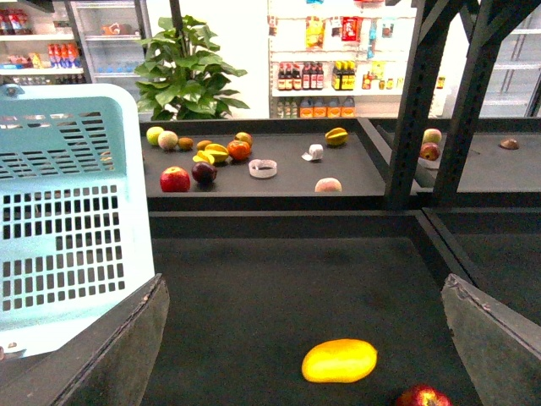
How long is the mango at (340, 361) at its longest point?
11.8 cm

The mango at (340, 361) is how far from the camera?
52.5 cm

